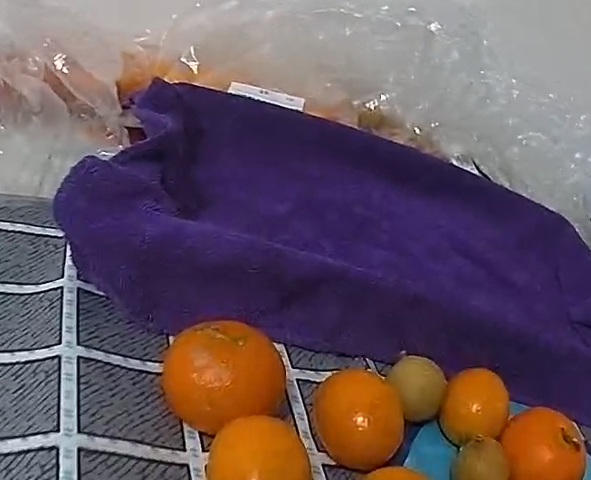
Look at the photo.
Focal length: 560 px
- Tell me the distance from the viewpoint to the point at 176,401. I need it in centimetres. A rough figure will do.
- That's 17 centimetres.
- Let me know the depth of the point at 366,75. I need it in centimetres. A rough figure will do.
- It's roughly 48 centimetres from the lens.
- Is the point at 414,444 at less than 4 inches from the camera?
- no
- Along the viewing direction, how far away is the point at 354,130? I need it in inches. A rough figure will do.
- Its depth is about 16 inches.
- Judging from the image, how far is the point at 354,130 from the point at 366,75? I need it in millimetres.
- ~106 millimetres
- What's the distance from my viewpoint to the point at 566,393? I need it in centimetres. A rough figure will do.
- Looks like 26 centimetres.
